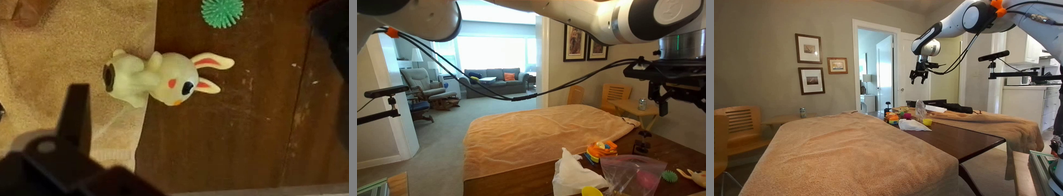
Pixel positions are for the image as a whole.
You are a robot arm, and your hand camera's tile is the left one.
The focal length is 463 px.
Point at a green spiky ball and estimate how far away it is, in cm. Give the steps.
Position in the image: (222, 8)
Opposite edges: (200, 7), (244, 7)
Apparent size = 244 - 200 = 44 px
Physical size ≈ 4.0 cm
Depth = focal length * physical size / apparent size = 463 * 4.0 / 44 = 42.1 cm
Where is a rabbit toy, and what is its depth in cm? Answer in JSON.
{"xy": [164, 79], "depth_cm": 46.0}
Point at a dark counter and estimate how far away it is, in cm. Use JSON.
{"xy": [259, 148], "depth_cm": 60.1}
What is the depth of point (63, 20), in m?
0.454
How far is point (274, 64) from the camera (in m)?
0.509
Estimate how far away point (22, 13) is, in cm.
42.4
